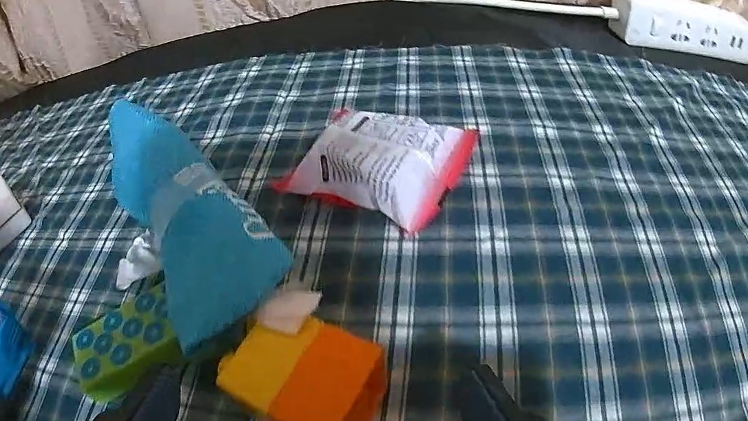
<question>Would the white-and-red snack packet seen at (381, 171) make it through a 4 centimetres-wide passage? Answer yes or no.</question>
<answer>No.</answer>
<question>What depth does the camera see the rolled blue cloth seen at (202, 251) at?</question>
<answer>It's 5.2 inches away.</answer>
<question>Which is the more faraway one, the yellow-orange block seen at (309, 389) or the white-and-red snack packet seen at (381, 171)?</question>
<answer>That's the white-and-red snack packet.</answer>
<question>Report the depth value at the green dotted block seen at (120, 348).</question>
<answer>Looks like 5.8 inches.</answer>
